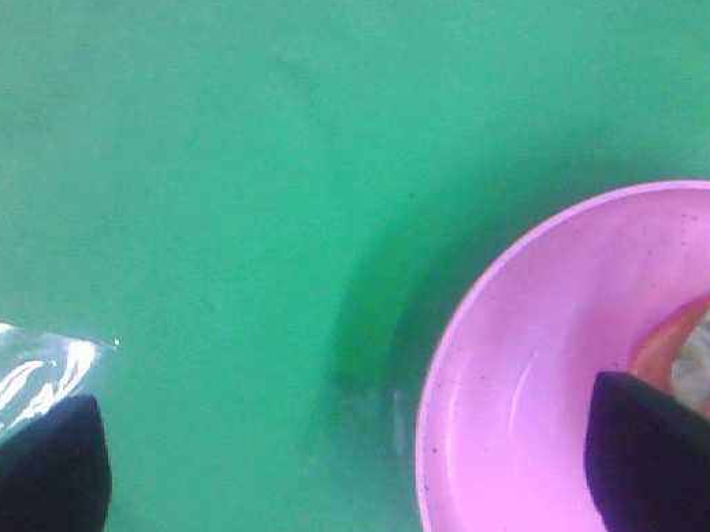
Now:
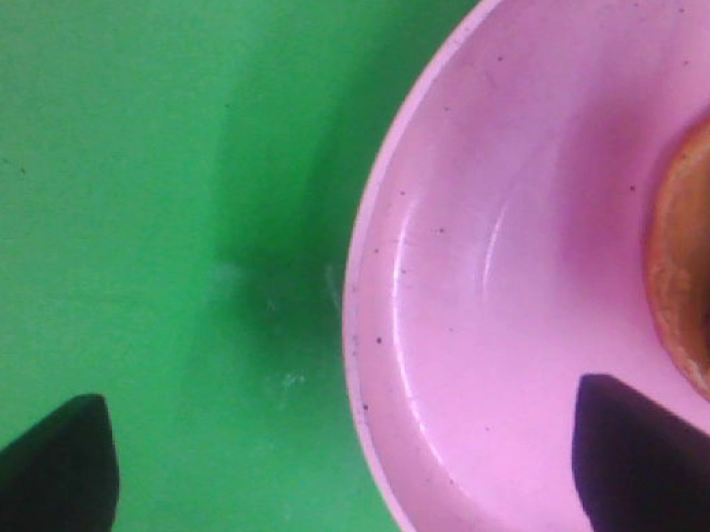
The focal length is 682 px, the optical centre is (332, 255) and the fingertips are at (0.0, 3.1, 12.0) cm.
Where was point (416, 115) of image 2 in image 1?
[476, 300]
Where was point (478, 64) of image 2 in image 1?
[516, 273]
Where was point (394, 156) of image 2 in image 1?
[460, 324]
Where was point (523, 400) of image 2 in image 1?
[532, 506]
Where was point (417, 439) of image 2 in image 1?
[454, 527]
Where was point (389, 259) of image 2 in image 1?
[447, 393]
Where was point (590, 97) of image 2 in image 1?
[587, 300]
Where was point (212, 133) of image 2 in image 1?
[337, 296]
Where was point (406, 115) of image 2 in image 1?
[470, 300]
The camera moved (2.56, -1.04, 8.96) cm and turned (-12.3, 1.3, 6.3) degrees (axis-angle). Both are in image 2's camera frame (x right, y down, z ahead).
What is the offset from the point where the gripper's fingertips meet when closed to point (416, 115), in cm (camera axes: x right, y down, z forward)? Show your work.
In image 1: (476, 300)
Lens distortion: small
With the camera's turn undone = (476, 300) rotated by (12.3, -1.3, -6.3) degrees = (457, 138)
Shift in x = 457 − 416 = 41 px
Pixels from centre = 457 − 332 = 125 px
Depth = (focal length × move right − pixels from centre × move ahead) / shift = (682 × 2.56 − 125 × 8.96) / 41 = (1745.92 − 1120) / 41 = 625.92 / 41 = 15.3 cm
Right of the camera = (x − centre x) × depth / focal length = (416 − 332) × 15.3 / 682 = 1.9 cm
Down from the camera = (y − centre y) × depth / focal length = (115 − 255) × 15.3 / 682 = -3.1 cm
From the fingertips = (right, down, depth) − fingertips = (1.9, -3.1, 15.3) − (0.0, 3.1, 12.0) = (1.9, -6.2, 3.3) cm
If I closed now, would that point be between the fingertips? no
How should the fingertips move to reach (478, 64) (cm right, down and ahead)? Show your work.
In image 1: (516, 273)
Lens distortion: too large to triangulate
Depth ≈ 16.9 cm
Right of the camera = (x − centre x) × depth / focal length = (478 − 332) × 16.9 / 682 = 3.6 cm
Down from the camera = (y − centre y) × depth / focal length = (64 − 255) × 16.9 / 682 = -4.7 cm
From the fingertips = (right, down, depth) − fingertips = (3.6, -4.7, 16.9) − (0.0, 3.1, 12.0) = (3.6, -7.8, 4.9) cm
If I closed now, would that point be between the fingertips? no
